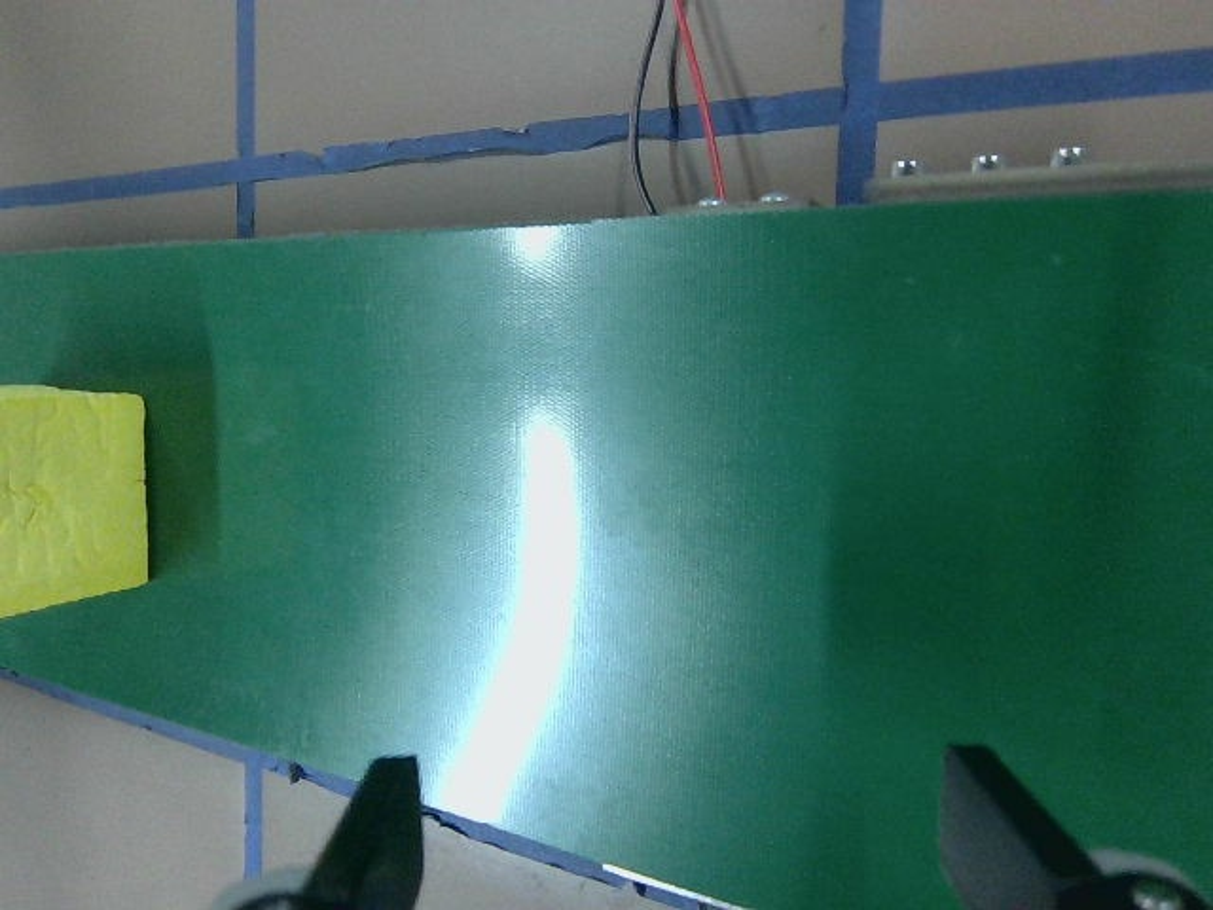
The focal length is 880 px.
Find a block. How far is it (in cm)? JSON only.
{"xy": [67, 497], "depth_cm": 25.6}
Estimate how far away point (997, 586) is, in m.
0.164
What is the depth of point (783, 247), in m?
0.178
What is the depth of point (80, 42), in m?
0.385
